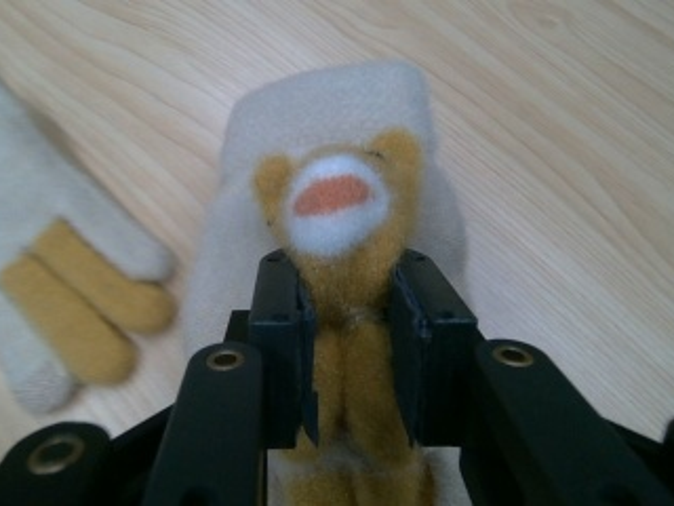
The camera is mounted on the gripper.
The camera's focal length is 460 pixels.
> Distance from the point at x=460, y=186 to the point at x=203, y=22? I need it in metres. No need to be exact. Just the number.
0.16
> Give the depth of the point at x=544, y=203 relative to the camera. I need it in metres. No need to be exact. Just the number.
0.22
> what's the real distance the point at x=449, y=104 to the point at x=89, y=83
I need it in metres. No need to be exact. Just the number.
0.18
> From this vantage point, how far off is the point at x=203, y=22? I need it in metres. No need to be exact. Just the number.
0.24
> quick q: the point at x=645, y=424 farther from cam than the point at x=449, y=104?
No
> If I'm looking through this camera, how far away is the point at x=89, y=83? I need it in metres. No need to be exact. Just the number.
0.22
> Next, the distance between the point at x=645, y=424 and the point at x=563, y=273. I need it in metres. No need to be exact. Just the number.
0.07
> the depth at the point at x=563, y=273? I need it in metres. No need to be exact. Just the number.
0.21
